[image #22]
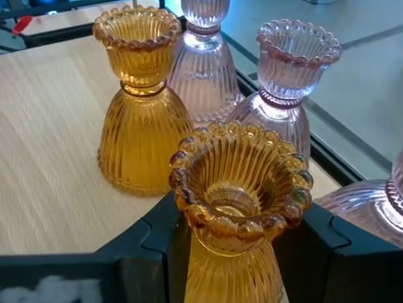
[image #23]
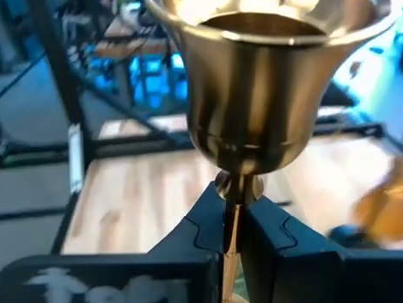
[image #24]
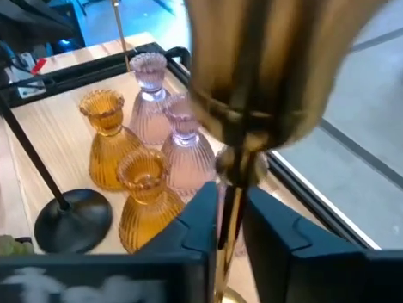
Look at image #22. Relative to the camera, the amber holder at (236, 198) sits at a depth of 98 millimetres.
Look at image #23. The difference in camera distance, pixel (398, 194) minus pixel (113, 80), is -1387 millimetres.
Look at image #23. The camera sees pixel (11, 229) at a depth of 1555 millimetres.
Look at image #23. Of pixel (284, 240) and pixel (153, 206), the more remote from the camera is pixel (153, 206).
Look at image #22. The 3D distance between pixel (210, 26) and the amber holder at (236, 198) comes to 130 millimetres.
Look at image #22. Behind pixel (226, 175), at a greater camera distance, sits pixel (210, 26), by 86 millimetres.
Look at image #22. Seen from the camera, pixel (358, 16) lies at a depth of 2801 millimetres.
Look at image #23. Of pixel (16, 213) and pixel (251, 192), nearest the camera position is pixel (251, 192).
